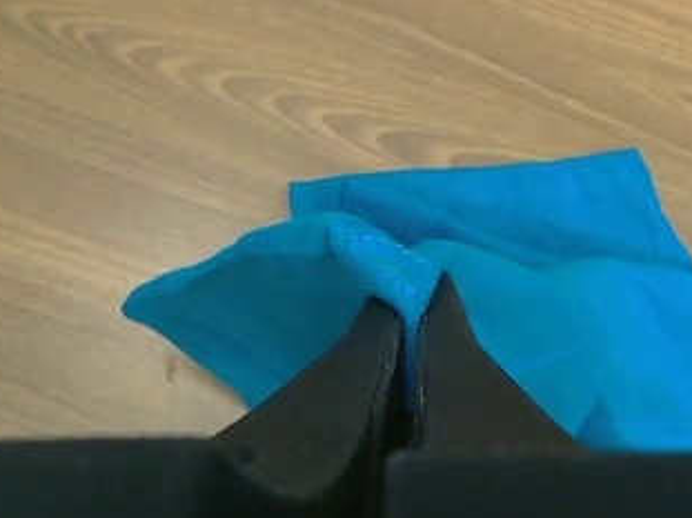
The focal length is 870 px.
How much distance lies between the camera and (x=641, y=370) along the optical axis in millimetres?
389

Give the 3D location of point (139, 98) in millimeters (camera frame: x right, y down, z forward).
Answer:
(-94, -74, 409)

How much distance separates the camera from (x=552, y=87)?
0.42 m

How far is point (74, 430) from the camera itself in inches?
15.03

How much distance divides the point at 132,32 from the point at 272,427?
363 millimetres

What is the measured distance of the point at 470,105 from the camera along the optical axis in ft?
1.37

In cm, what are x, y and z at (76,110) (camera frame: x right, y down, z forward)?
(-12.1, -6.8, 40.7)

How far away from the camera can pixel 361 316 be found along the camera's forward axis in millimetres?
122

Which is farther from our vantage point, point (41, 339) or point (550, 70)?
point (550, 70)

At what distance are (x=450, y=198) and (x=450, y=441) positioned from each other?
33.1 centimetres

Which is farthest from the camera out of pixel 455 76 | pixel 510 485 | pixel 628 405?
pixel 455 76

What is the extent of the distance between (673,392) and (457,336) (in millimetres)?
312

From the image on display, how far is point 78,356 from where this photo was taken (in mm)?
387

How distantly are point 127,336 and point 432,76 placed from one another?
184mm

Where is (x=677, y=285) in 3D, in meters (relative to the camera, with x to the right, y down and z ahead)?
(0.155, 0.013, 0.393)

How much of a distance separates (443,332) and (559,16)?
0.36 metres

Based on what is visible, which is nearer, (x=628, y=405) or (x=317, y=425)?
(x=317, y=425)

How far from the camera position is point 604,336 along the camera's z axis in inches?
15.36

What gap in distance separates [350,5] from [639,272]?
19.0cm

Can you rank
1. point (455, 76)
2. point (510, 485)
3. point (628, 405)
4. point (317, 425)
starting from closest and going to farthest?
point (510, 485) < point (317, 425) < point (628, 405) < point (455, 76)

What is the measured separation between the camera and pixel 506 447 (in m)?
0.08

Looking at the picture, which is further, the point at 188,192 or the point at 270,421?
the point at 188,192

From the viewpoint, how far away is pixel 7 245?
1.293 feet
